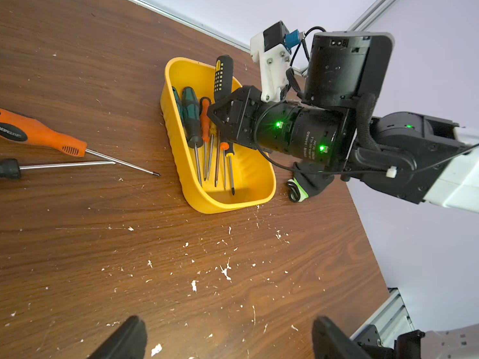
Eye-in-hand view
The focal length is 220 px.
The side of the gripper that the screwdriver near (7, 124) is on is the left.
The side of the gripper that the yellow storage box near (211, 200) is on is the left.
Along the tool axis, the screwdriver near (7, 124) sits beyond the tool tip by 17.4 cm.
